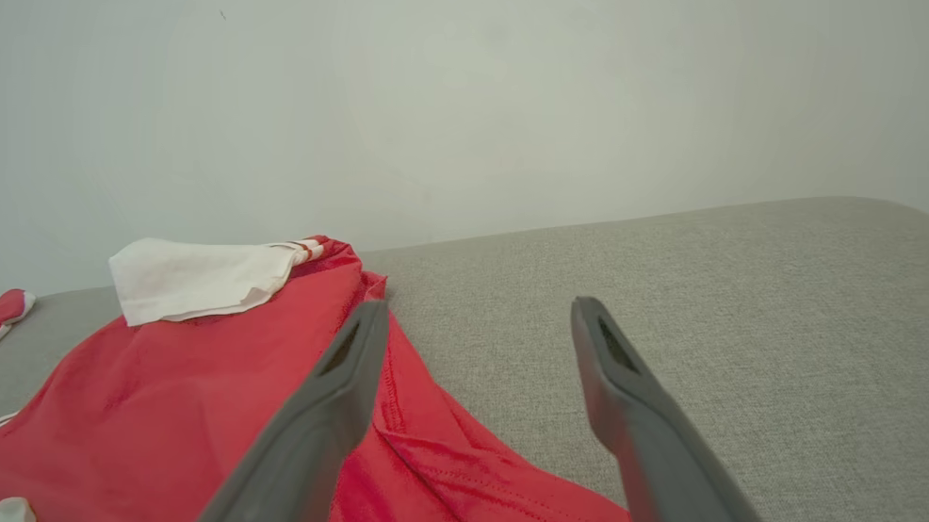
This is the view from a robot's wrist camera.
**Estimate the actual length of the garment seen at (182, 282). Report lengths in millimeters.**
128 mm

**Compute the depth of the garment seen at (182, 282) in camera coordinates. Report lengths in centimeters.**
33.1 cm

